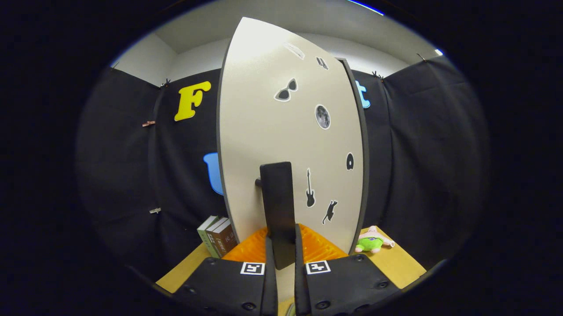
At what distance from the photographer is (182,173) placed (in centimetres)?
68.5

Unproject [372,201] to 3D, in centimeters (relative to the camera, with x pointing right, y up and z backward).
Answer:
(55.4, -27.5, -76.2)

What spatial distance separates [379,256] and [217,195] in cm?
85.6

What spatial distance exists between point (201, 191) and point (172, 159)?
11.34 inches

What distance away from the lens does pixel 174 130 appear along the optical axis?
0.677 metres

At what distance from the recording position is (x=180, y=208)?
689mm

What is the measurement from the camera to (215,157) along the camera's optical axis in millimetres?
703

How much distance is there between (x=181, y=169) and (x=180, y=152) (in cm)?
11.8

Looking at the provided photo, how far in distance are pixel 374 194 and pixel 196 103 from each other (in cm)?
126.9

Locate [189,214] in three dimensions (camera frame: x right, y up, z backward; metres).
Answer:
(-0.593, -0.366, -0.703)

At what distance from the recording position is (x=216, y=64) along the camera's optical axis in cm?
67.0

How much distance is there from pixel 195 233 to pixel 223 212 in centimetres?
31.8

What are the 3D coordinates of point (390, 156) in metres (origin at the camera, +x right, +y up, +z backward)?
(0.676, 0.050, -0.744)

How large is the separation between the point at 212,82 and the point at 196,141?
17.46 inches

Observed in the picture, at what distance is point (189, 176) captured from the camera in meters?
0.700

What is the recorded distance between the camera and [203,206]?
0.707m

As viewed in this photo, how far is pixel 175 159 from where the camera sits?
67.7 centimetres

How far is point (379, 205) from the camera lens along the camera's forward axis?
2.520 ft
